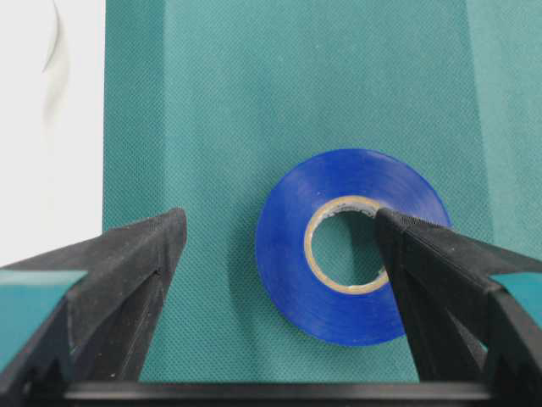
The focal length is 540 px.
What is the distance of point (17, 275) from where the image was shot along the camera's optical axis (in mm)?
103

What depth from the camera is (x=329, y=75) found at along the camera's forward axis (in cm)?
23.7

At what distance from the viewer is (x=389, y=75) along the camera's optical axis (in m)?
0.235

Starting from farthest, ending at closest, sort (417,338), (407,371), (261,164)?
(261,164) → (407,371) → (417,338)

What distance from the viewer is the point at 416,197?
0.206 m

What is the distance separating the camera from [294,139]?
0.232m

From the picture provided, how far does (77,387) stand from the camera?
0.309 ft

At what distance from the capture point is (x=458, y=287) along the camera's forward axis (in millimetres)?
105

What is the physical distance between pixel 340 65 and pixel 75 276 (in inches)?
6.63

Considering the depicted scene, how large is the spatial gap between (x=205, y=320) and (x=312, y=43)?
0.422 ft

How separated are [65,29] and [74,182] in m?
0.072

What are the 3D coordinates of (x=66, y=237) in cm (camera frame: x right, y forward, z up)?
(-8.2, 22.6, -1.6)

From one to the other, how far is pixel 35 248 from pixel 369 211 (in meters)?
0.140

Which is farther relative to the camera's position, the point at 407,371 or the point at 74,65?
the point at 74,65

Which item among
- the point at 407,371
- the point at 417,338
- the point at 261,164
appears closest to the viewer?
the point at 417,338

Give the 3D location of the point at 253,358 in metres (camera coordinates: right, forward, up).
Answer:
(-0.003, 0.214, -0.063)

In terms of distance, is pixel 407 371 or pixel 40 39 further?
pixel 40 39

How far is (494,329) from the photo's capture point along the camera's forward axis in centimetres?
9.1

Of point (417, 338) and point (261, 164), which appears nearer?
point (417, 338)

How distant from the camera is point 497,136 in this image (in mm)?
227

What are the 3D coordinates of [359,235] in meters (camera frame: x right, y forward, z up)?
(0.040, 0.222, -0.014)

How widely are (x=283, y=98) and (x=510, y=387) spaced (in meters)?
0.170

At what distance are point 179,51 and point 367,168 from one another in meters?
0.100
